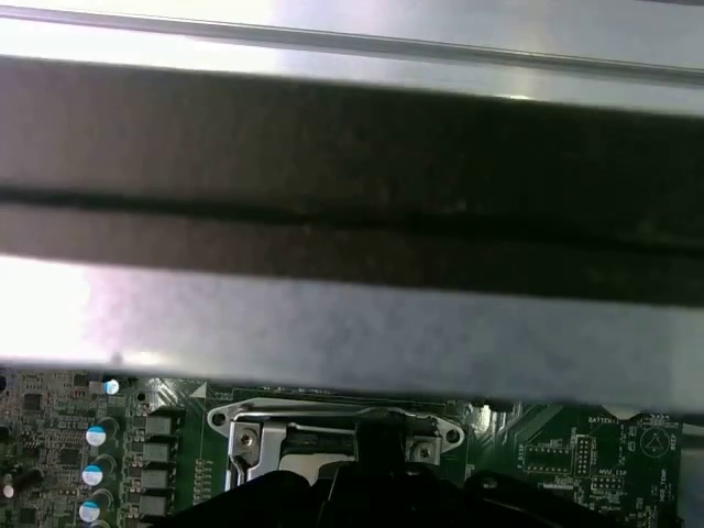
> How far is it from the surface at x=212, y=48 over to the surface at x=437, y=463? (Unit: centimetres) Just the number.
20.2
> How far is it from the surface at x=90, y=430 over to the surface at x=396, y=73? (Unit: centimetres) Just the number.
19.6
> How far is it from the surface at x=140, y=384 over to the surface at x=359, y=24? (Unit: centimetres) Just the number.
18.2
> How far does the surface at x=421, y=413 lie from the point of view of this shot? (Unit: centimetres) Just the number.
17.3
> How far off is the surface at x=212, y=48 from whoever took this picture? (Unit: centimetres) Just the number.
19.4
